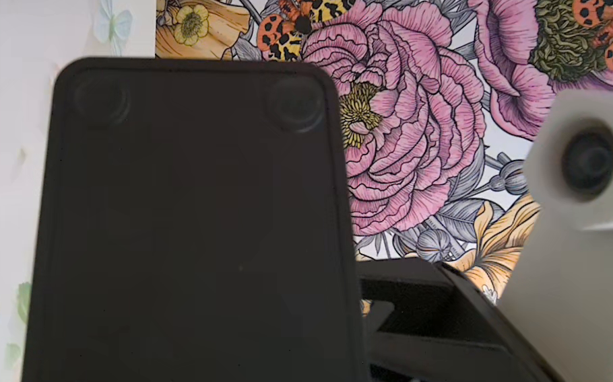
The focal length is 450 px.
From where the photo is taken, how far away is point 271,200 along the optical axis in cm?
10.4

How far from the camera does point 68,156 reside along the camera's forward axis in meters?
0.090

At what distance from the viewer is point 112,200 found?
9.2 centimetres

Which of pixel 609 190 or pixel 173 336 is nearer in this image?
pixel 173 336

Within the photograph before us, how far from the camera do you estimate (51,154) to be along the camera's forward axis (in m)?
0.089

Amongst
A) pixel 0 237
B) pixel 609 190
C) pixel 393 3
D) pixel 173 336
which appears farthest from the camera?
pixel 393 3

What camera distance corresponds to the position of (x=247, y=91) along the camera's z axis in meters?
0.109

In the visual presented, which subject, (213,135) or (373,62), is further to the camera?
(373,62)

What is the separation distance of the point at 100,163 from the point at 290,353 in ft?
0.183

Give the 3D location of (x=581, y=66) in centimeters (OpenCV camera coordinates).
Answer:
(37.5, -16.4, 76.1)

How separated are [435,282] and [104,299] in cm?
12.3

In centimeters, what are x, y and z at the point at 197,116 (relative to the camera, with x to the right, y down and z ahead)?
(-2.6, -1.6, 10.3)

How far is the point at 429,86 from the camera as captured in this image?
2.477 feet

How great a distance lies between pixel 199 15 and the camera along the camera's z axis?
0.725 m

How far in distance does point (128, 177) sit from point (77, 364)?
3.8 centimetres

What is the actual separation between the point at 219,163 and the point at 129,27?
1.727 ft

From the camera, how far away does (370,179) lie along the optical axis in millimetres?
762

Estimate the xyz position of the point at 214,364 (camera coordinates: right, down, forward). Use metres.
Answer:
(-0.019, 0.033, 0.090)

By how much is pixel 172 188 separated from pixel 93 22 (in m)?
0.430

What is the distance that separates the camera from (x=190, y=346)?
9.0 centimetres

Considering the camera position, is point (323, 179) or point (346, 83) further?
point (346, 83)

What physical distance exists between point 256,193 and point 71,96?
0.153 ft

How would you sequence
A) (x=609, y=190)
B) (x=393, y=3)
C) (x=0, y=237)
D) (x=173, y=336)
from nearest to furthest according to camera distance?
(x=173, y=336) < (x=609, y=190) < (x=0, y=237) < (x=393, y=3)
